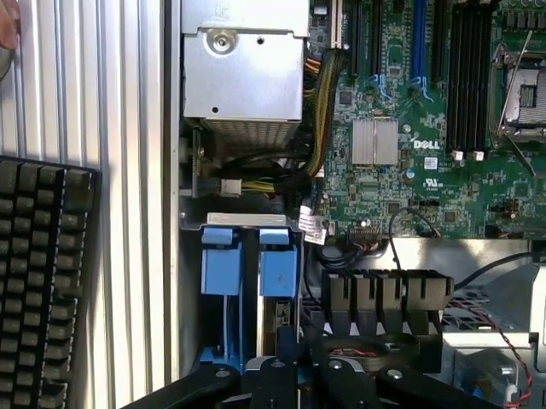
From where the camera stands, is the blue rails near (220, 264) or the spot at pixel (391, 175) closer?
blue rails near (220, 264)
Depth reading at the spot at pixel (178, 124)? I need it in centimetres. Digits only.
16.9
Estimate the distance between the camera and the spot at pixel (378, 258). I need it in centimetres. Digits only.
34.2
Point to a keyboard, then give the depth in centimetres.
(38, 273), 30.4 cm
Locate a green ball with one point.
no green ball in this image
